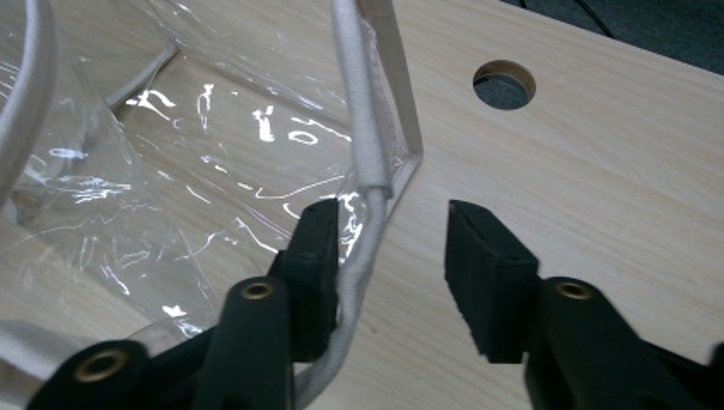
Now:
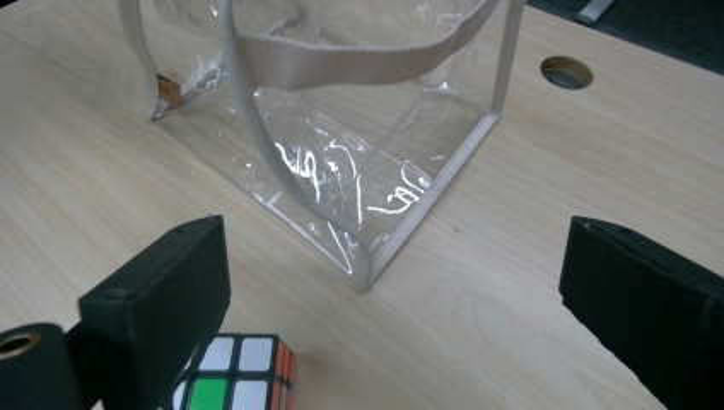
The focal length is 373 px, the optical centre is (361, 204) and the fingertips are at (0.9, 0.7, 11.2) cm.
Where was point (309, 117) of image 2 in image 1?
[192, 183]
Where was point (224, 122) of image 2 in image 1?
[99, 219]
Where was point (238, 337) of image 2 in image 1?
out of view
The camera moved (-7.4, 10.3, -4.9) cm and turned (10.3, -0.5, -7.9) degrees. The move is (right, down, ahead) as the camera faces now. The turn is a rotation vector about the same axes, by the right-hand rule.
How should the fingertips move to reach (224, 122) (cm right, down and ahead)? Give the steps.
In image 1: (99, 219)
Lens distortion: small
Without the rotation = (99, 219) rotated by (-10.3, 0.5, 7.9) degrees = (96, 250)
Parallax in x = 96 - 224 = -128 px
Pixels from centre = 96 - 361 = -265 px
Depth = (focal length * move right - pixels from centre * move ahead) / parallax = (373 * (-7.4) - (-265) * (-4.9)) / (-128) = (-2760.2 - 1298.5) / (-128) = -4058.7 / (-128) = 31.7 cm
Right of the camera = (x - centre x) * depth / focal length = (224 - 361) * 31.7 / 373 = -11.6 cm
Down from the camera = (y - centre y) * depth / focal length = (122 - 204) * 31.7 / 373 = -7.0 cm
From the fingertips = (right, down, depth) - fingertips = (-11.6, -7.0, 31.7) - (0.9, 0.7, 11.2) = (-12.5, -7.7, 20.5) cm
Is that point where the fingertips would close? no
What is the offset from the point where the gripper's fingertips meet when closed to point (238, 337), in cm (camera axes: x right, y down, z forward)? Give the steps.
In image 1: out of view, so can't triangulate
Estimated depth ≈ 17.7 cm
Right of the camera = (x - centre x) * depth / focal length = (238 - 361) * 17.7 / 373 = -5.8 cm
Down from the camera = (y - centre y) * depth / focal length = (337 - 204) * 17.7 / 373 = 6.3 cm
From the fingertips = (right, down, depth) - fingertips = (-5.8, 6.3, 17.7) - (0.9, 0.7, 11.2) = (-6.7, 5.6, 6.5) cm
Is that point where the fingertips would close? no
